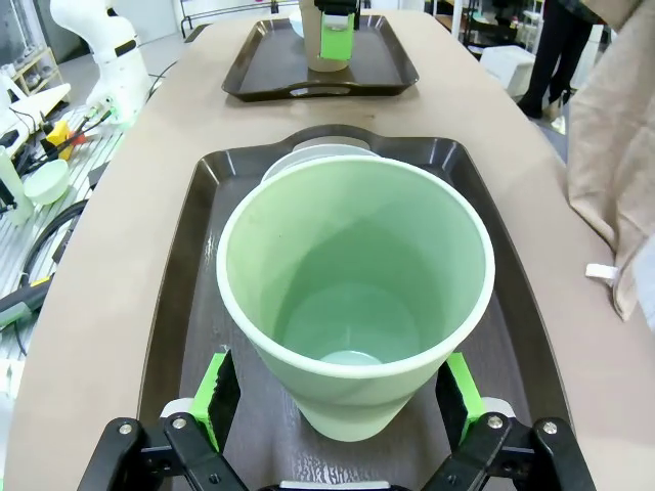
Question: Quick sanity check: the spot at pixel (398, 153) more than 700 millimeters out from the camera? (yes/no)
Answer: No

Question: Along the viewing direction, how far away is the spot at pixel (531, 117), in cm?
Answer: Around 209.4 centimeters

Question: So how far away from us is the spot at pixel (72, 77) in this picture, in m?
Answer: Around 3.108 meters

